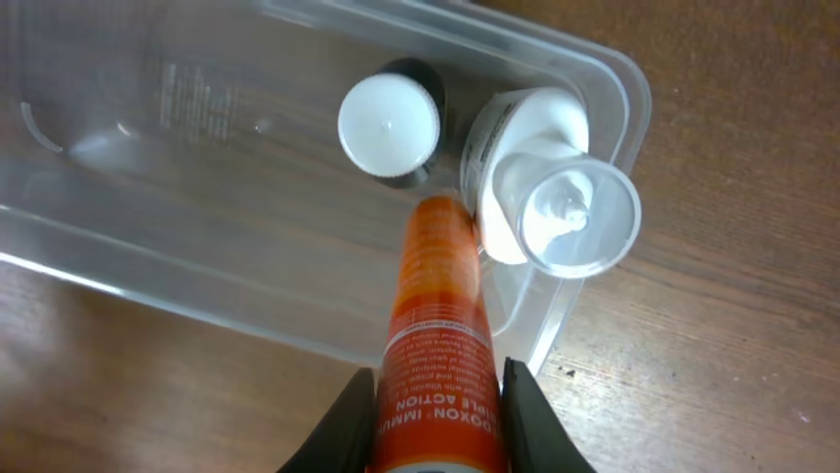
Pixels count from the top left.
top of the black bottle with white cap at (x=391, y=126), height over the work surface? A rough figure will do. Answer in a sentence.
Its top is 12 centimeters up.
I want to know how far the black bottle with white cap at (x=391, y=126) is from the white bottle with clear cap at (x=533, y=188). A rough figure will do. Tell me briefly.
About 5 centimeters.
